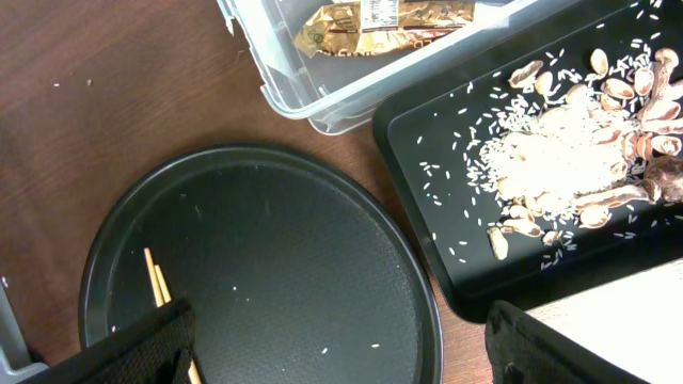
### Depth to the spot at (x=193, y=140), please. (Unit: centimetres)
34.6 cm

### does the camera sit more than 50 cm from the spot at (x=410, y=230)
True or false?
false

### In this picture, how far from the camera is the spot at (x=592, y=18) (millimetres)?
264 mm

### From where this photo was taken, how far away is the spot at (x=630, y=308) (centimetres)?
26.9 cm

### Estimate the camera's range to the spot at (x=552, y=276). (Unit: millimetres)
274 mm

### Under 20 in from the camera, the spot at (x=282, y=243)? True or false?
true

